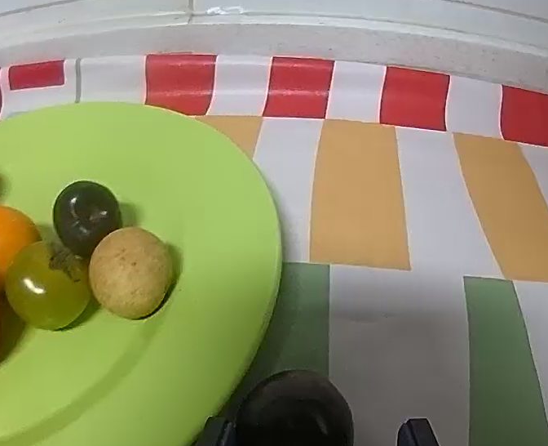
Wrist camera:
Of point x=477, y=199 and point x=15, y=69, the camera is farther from point x=15, y=69.
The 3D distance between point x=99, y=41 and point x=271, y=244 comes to 19.6 cm.
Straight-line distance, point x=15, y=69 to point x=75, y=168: 12.4 cm.
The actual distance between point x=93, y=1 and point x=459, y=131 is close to 23.1 cm.
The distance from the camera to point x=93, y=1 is 27.5 cm.
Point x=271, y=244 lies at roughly 16.3 cm from the camera.
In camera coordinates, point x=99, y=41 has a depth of 27.7 cm.
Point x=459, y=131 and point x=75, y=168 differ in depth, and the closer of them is point x=75, y=168.
